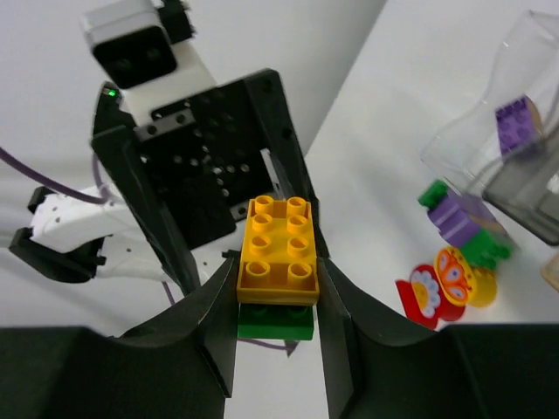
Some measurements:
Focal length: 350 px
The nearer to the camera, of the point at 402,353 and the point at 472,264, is the point at 402,353.
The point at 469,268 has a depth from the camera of 13 inches.
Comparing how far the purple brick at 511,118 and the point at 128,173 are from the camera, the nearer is the point at 128,173.
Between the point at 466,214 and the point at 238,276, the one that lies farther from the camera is the point at 466,214.
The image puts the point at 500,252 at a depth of 12 inches.
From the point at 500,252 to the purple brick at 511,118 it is 5 inches.
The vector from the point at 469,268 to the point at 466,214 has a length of 2 inches.
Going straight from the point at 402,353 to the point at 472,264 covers 13 inches.
